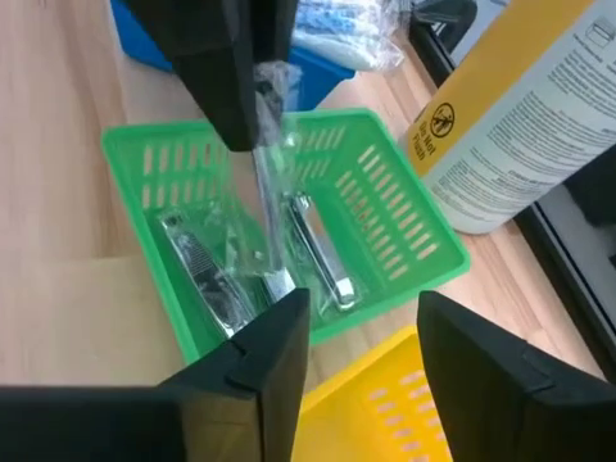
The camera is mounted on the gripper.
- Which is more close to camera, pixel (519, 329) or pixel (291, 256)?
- pixel (291, 256)
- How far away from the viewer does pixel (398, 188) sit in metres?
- ~0.239 m
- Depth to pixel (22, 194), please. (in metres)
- ~0.202 m
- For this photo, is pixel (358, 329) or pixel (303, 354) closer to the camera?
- pixel (303, 354)
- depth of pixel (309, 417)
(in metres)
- ~0.195 m
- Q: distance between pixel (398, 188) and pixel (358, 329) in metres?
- ~0.084 m
